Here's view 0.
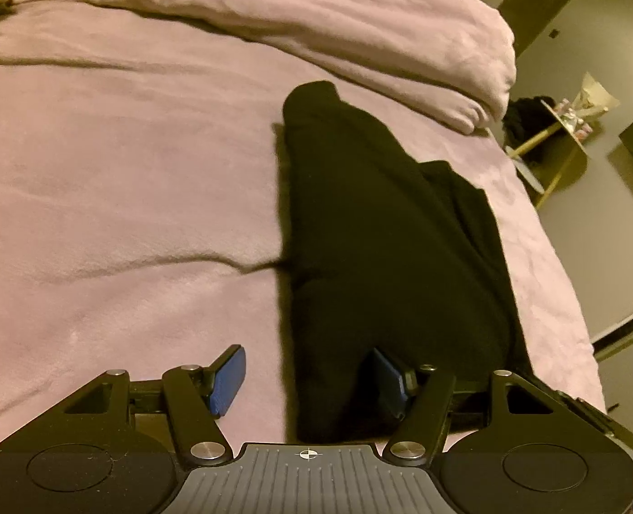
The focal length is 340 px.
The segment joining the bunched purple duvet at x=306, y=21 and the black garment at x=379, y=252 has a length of 400 mm.
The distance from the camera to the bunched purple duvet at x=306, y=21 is 403 mm.
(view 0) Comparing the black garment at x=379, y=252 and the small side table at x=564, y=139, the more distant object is the small side table.
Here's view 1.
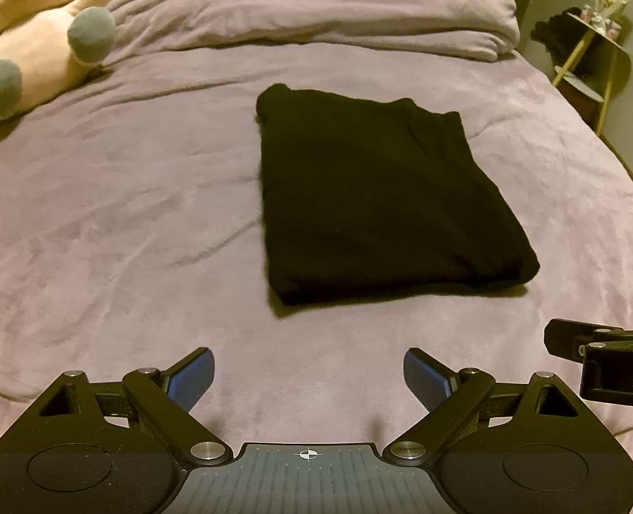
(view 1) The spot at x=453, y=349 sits 230 mm from the camera.
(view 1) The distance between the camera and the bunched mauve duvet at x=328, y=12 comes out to 538 mm.
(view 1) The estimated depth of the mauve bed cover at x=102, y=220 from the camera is 285 mm.
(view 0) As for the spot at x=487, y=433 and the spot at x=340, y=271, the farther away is the spot at x=340, y=271.
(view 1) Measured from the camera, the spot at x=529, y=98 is 517 mm away.
